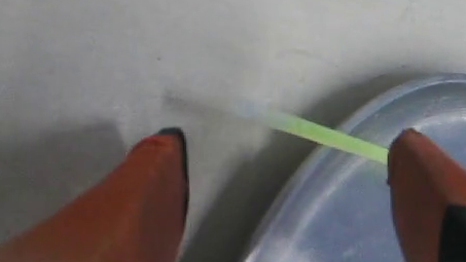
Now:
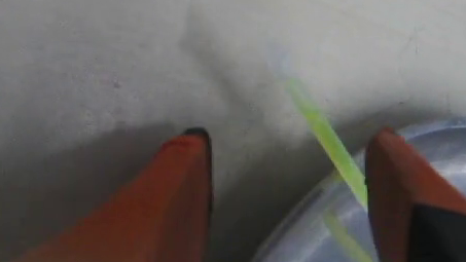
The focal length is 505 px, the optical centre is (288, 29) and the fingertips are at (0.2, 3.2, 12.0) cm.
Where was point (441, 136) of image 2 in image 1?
[437, 89]
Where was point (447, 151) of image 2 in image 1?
[443, 103]
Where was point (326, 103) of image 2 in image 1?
[332, 68]
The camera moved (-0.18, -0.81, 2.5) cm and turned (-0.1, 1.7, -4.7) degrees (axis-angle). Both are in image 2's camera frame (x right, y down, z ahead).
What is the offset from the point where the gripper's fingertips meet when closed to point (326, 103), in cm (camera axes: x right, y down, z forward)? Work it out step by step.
Match in image 1: (332, 68)
Lens distortion: small
With the camera's turn undone = (332, 68) rotated by (0.1, -1.7, 4.7) degrees = (314, 70)
Parallax in y = 70 - 103 = -33 px
Pixels from centre = 70 - 29 = 41 px
Depth = (focal length * move down - pixels from centre * move ahead) / parallax = (505 * (-0.81) - 41 * 2.5) / (-33) = (-409.05 - 102.5) / (-33) = -511.55 / (-33) = 15.5 cm
Right of the camera = (x - centre x) * depth / focal length = (326 - 288) * 15.5 / 505 = 1.2 cm
Down from the camera = (y - centre y) * depth / focal length = (103 - 29) * 15.5 / 505 = 2.3 cm
Offset = (right, down, depth) - fingertips = (1.2, 2.3, 15.5) - (0.2, 3.2, 12.0) = (1.0, -0.9, 3.5) cm
Between the fingers? no
